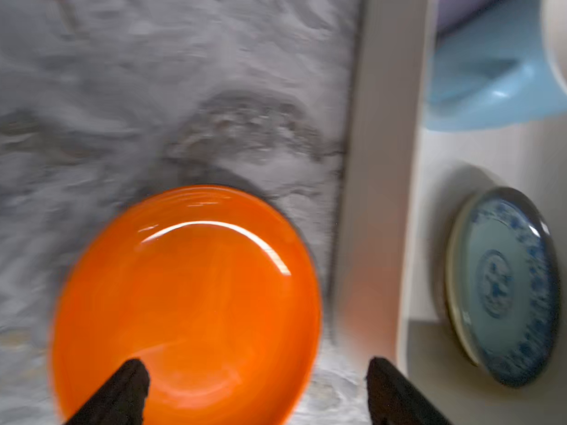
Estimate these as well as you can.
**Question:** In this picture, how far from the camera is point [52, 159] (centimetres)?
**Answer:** 16.0 cm.

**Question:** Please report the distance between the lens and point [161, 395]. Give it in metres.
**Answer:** 0.178 m.

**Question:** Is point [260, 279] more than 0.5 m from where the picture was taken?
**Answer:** No.

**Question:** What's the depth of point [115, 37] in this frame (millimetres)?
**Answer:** 176 mm.

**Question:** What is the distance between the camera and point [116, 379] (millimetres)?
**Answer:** 83 mm.

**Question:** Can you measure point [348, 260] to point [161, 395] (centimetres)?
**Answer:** 14.1 cm.

